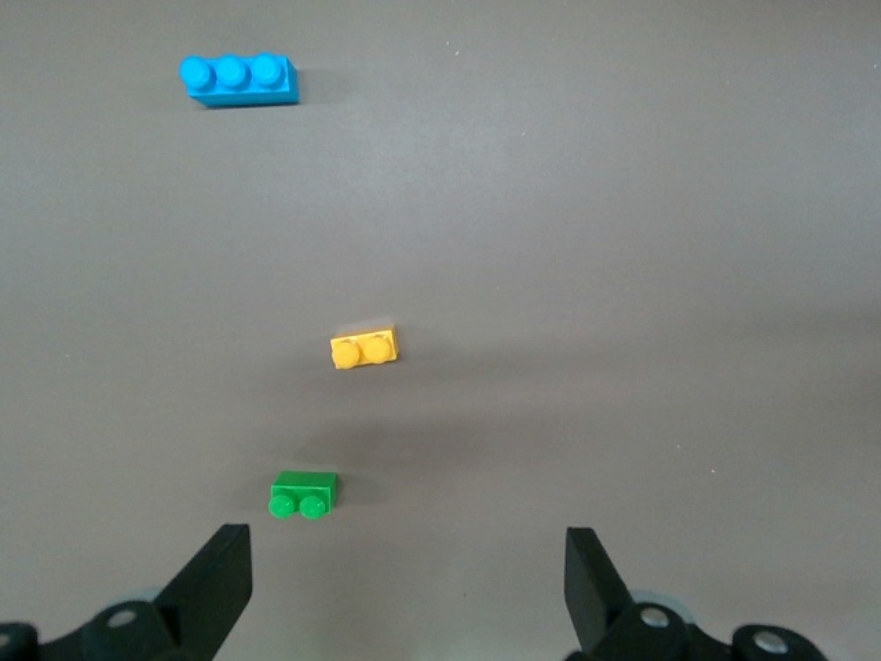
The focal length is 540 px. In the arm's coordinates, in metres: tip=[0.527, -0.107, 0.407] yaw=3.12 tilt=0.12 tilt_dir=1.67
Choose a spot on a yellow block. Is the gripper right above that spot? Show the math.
Yellow block: at (375, 347)
Going straight down, the gripper lands at: (429, 315)
Error right in the image ≈ -0.054 m
Error up in the image ≈ -0.023 m
Image right, in the arm's axes = (cos(yaw), sin(yaw)) = (cos(3.12), sin(3.12)) = (-1.000, 0.022)
Image up, in the arm's axes = (-sin(yaw), cos(yaw)) = (-0.022, -1.000)
Move = error right × image right + error up × image up = -0.054 × (-1.000, 0.022) + (-0.023) × (-0.022, -1.000) = (0.055, 0.022) m
New position = tip + move = (0.527, -0.107) + (0.055, 0.022) = (0.582, -0.085) m
Distance to move = √(0.055² + 0.022²) = 0.059 m
Lined up (within 0.02 m)? 0.059 ≥ 0.02, so no
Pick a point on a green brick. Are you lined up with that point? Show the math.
Green brick: at (307, 495)
Going straight down, the gripper lands at: (429, 315)
Error right in the image ≈ -0.131 m
Error up in the image ≈ -0.180 m
Image right, in the arm's axes = (cos(yaw), sin(yaw)) = (cos(3.12), sin(3.12)) = (-1.000, 0.022)
Image up, in the arm's axes = (-sin(yaw), cos(yaw)) = (-0.022, -1.000)
Move = error right × image right + error up × image up = -0.131 × (-1.000, 0.022) + (-0.180) × (-0.022, -1.000) = (0.135, 0.177) m
New position = tip + move = (0.527, -0.107) + (0.135, 0.177) = (0.662, 0.070) m
Distance to move = √(0.135² + 0.177²) = 0.223 m
Lined up (within 0.02 m)? 0.223 ≥ 0.02, so no
